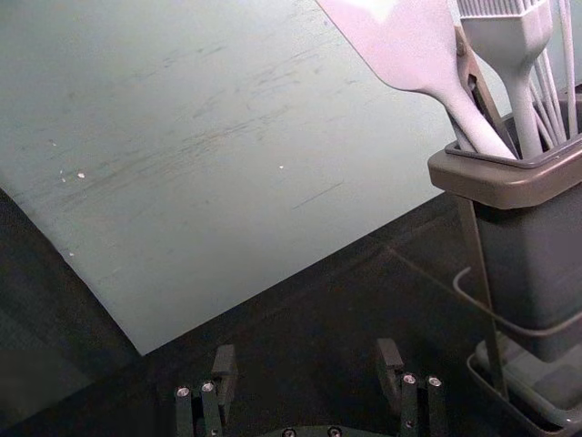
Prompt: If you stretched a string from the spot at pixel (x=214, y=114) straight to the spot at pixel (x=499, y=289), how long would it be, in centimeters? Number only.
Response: 56.4

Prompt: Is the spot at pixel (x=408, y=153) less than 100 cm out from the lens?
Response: Yes.

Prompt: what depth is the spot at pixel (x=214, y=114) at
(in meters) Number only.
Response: 0.641

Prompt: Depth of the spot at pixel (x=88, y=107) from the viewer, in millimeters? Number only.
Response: 577

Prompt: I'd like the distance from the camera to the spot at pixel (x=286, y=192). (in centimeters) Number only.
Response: 72.8

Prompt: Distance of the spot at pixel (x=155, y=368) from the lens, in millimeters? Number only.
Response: 393

